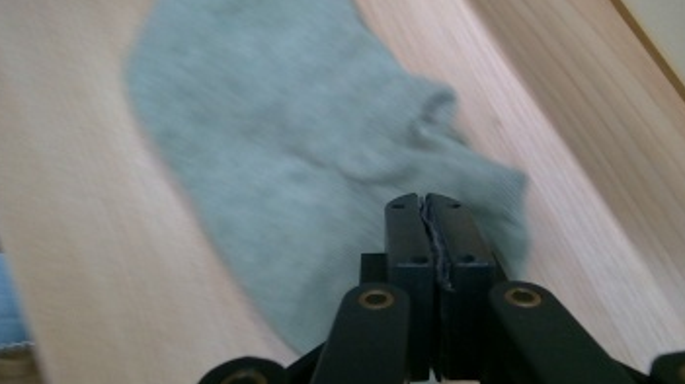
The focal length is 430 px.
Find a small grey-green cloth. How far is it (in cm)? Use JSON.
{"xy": [299, 129], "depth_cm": 13.1}
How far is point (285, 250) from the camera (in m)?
0.13
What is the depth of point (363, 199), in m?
0.12
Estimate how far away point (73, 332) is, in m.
0.13
